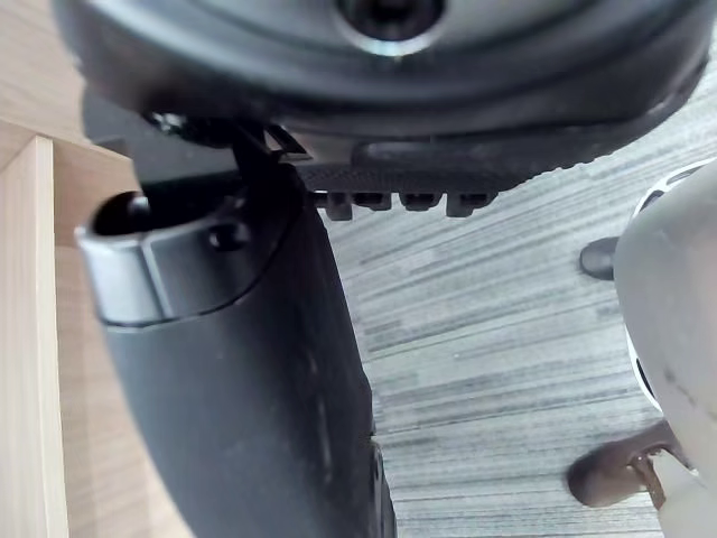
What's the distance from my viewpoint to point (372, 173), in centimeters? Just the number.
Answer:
7.6
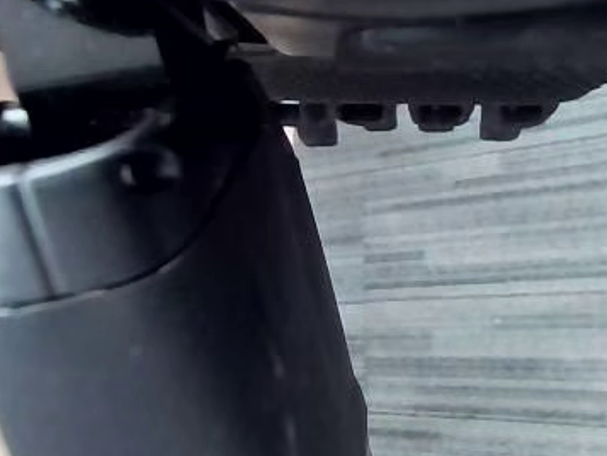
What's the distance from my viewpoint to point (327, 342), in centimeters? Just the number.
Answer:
7.4
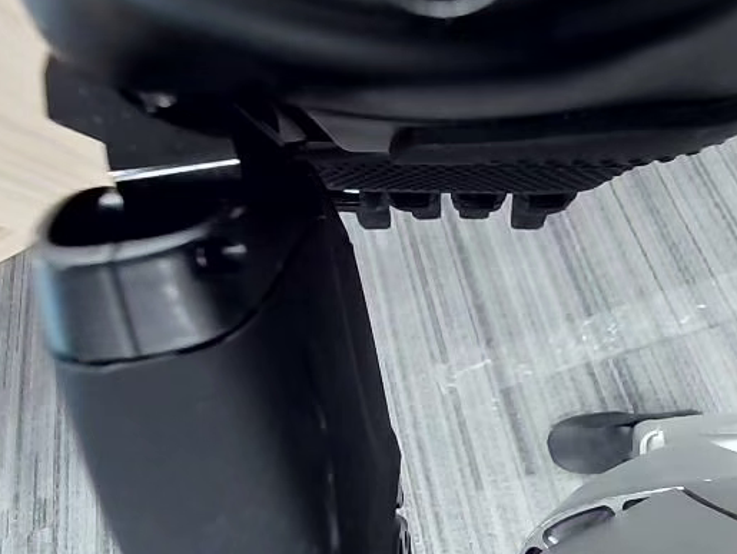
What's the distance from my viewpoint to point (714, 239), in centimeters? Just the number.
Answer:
51.6
